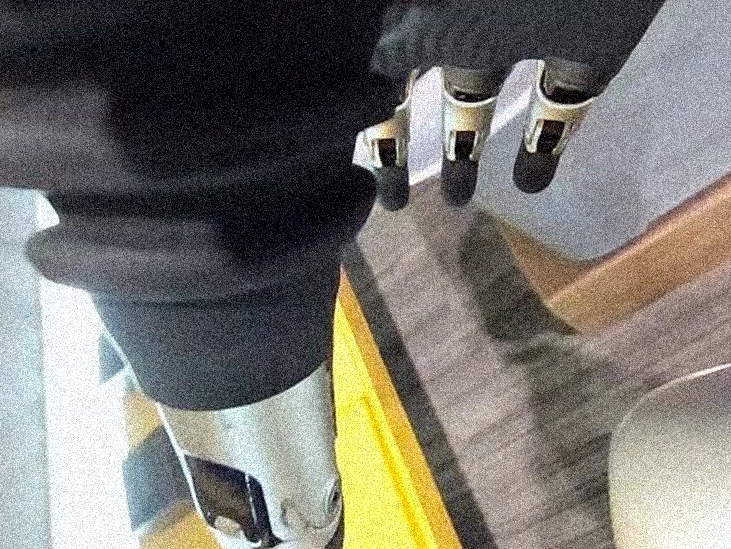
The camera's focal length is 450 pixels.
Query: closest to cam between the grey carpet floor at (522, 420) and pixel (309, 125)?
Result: pixel (309, 125)
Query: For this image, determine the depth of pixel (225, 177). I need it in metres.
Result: about 0.051 meters
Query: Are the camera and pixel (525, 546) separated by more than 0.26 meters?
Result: yes
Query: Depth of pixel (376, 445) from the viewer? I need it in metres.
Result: about 0.466 meters
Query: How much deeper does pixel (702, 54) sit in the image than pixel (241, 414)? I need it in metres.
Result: about 0.146 meters
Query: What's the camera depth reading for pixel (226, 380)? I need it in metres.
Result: about 0.068 meters
